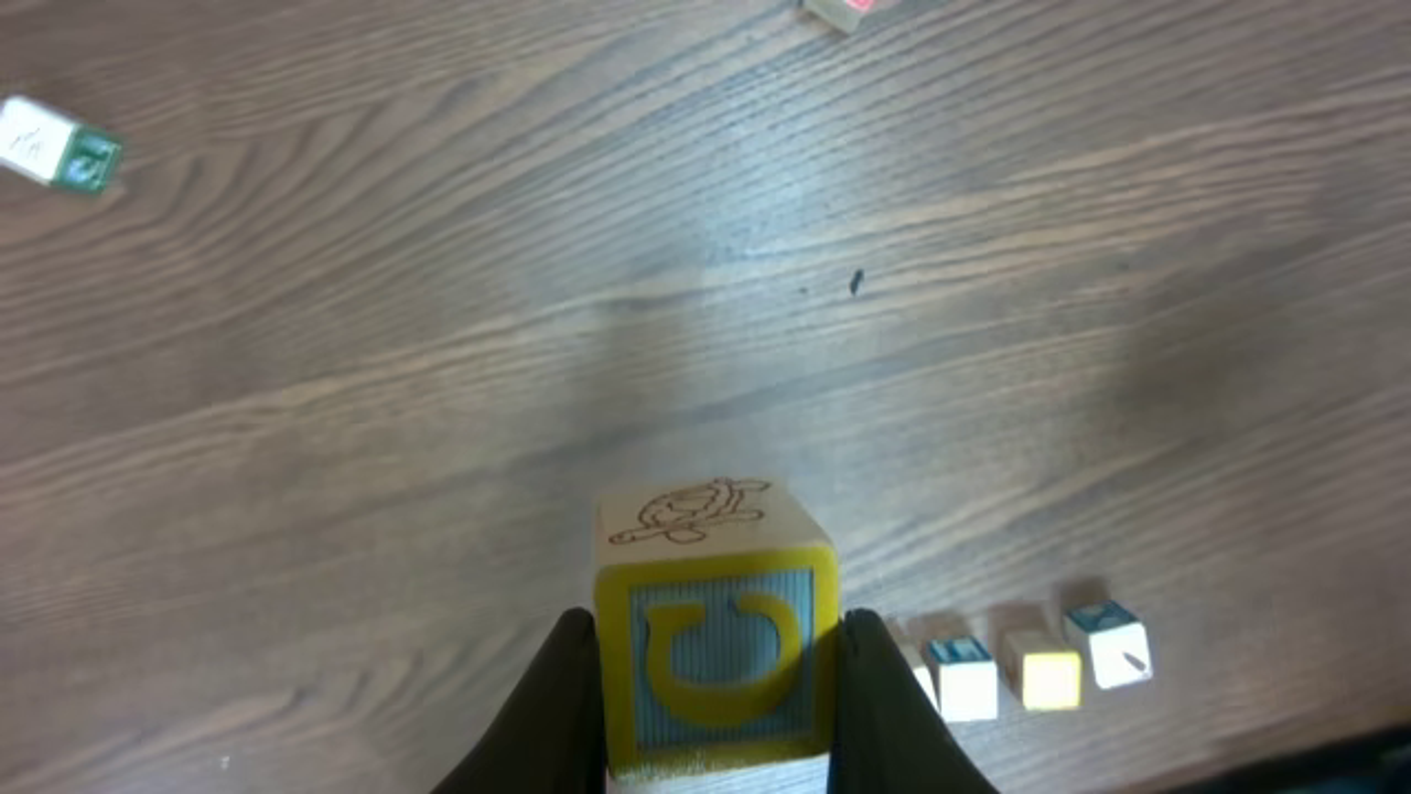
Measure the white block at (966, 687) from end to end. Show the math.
Real size ~ 4.2 cm
Edge pixels: (960, 637), (970, 720)
Size in the image = sqrt((970 - 960)**2 + (720 - 637)**2) = 84 px
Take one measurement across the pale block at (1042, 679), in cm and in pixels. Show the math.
Real size ~ 4.0 cm
Edge pixels: (1042, 631), (1042, 709)
Size in the image = 709 - 631 = 78 px
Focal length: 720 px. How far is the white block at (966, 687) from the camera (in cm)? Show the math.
Distance from the camera = focal length * real size / size in the image = 720 * 4.2 / 84 = 36.0 cm
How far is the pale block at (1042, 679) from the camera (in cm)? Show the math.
Distance from the camera = focal length * real size / size in the image = 720 * 4.0 / 78 = 36.9 cm
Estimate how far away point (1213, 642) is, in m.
0.410
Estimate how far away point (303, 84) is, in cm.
35.6
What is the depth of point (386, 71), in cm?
35.6
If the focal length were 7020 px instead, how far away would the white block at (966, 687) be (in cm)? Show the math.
Distance from the camera = focal length * real size / size in the image = 7020 * 4.2 / 84 = 351.0 cm
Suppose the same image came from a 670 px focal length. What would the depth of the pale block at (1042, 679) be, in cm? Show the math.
Distance from the camera = focal length * real size / size in the image = 670 * 4.0 / 78 = 34.4 cm
